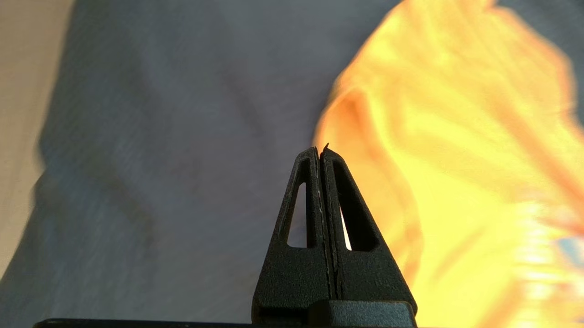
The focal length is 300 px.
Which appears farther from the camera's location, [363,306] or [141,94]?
[141,94]

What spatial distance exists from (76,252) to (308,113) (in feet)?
0.531

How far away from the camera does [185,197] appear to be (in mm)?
175

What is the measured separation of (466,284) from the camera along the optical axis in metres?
0.203

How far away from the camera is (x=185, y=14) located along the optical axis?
18.3 cm

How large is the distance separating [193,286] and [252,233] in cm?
4.5

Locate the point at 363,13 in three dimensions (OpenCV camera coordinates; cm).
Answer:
(5.2, -11.4, 21.6)

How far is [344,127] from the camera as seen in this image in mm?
197

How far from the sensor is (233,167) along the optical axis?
0.186 m

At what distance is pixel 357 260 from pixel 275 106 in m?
0.140

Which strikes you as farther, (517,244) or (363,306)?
(517,244)

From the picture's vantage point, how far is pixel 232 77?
0.191 m

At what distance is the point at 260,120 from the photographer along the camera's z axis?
19.6 cm

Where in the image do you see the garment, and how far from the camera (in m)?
(465,137), 0.218 m

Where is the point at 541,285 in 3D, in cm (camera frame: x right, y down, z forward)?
(19.4, 9.1, 22.8)

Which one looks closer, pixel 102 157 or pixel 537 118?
pixel 102 157

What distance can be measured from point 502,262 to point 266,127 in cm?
19.8

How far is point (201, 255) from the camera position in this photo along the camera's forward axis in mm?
172
